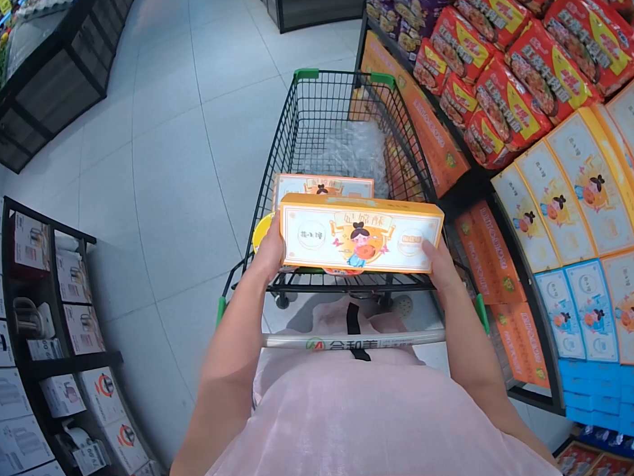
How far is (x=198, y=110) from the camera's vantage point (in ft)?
5.856

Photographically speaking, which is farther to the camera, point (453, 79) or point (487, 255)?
point (487, 255)

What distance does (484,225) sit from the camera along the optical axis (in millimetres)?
758

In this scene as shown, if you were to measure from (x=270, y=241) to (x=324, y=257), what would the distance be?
0.099 meters

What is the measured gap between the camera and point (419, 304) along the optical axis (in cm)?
138.2

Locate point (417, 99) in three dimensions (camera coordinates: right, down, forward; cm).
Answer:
(33.6, -47.5, 82.2)

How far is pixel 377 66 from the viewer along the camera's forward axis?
38.34 inches

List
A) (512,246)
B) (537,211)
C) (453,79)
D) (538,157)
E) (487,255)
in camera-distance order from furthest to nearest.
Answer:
(487,255)
(512,246)
(453,79)
(537,211)
(538,157)

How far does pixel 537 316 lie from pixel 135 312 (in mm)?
1877

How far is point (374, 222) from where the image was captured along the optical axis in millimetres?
446

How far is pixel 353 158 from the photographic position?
42.23 inches

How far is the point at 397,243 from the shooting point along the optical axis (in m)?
0.455

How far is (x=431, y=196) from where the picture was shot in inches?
38.11

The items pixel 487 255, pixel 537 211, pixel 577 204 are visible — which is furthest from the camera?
pixel 487 255

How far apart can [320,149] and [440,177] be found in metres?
0.488

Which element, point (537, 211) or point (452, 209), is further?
point (452, 209)

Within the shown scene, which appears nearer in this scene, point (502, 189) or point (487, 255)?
point (502, 189)

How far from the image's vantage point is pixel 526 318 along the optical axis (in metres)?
0.642

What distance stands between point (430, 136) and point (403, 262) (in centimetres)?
59.1

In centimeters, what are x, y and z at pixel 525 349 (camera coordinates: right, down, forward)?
(69.2, 39.0, 68.5)

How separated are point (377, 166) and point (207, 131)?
4.226ft

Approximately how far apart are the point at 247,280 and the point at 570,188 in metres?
0.634

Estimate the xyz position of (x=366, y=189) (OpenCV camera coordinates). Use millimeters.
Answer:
(136, -136, 754)
